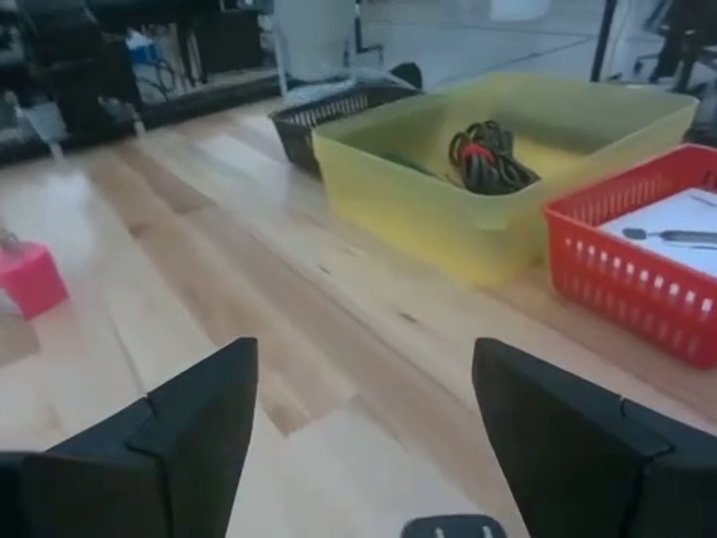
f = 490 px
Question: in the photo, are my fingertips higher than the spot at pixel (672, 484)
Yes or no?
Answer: Yes.

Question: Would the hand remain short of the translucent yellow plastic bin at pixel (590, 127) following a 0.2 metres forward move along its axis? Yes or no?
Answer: Yes

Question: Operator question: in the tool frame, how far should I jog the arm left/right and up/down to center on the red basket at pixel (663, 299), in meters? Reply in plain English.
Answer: You'd move 0.155 metres right and 0.039 metres down.

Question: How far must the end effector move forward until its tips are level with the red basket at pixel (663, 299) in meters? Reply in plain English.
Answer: 0.119 metres.

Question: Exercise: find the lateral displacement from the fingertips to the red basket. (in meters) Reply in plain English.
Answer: Roughly 0.155 metres right for the red basket.

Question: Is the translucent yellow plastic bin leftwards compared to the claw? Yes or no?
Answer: No

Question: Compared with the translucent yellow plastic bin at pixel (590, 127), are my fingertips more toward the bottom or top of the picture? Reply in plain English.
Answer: The fingertips are closer to the bottom edge than the translucent yellow plastic bin at pixel (590, 127).

